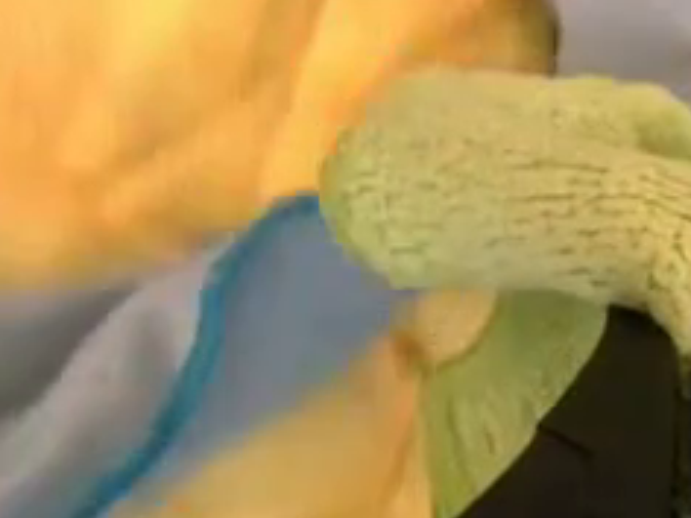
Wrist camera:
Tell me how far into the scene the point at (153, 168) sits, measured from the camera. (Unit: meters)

0.241

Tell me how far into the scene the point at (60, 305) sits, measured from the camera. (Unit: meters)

0.223

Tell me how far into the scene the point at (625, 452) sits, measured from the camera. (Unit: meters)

0.068

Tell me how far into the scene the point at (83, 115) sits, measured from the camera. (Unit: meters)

0.243

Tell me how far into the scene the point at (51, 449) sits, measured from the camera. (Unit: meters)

0.190

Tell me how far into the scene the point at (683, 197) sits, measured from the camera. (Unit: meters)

0.101

